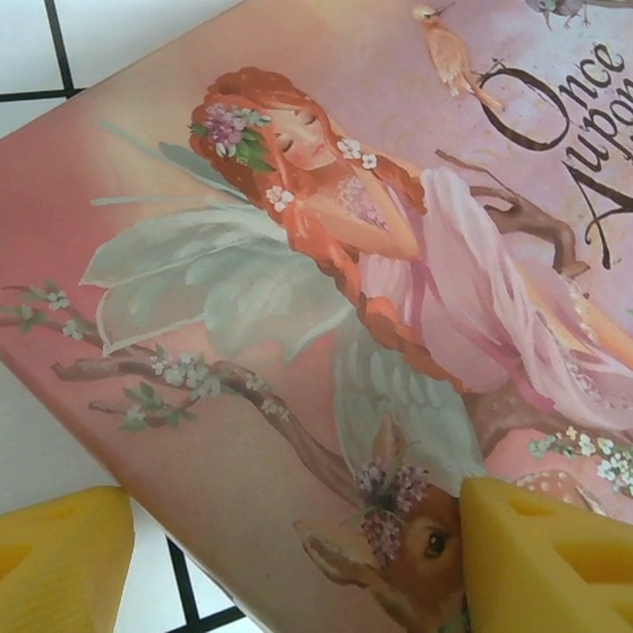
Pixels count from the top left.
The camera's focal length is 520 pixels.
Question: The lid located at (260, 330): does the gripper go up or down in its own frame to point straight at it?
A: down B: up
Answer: B

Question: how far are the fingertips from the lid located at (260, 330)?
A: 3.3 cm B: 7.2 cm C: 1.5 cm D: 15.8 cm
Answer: A

